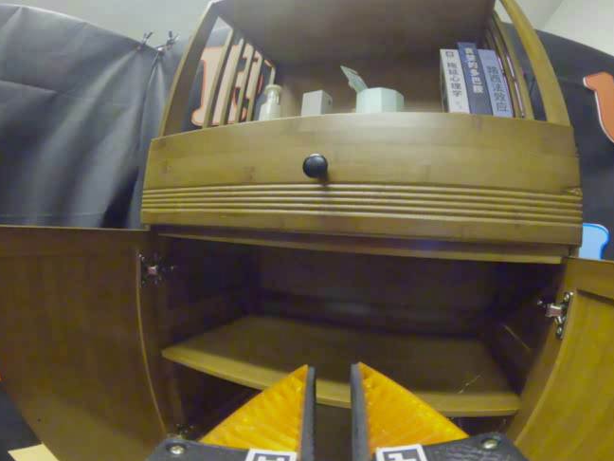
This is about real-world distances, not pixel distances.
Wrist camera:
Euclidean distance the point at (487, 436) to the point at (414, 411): 0.04 m
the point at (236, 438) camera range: 0.08 m
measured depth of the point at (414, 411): 0.09 m
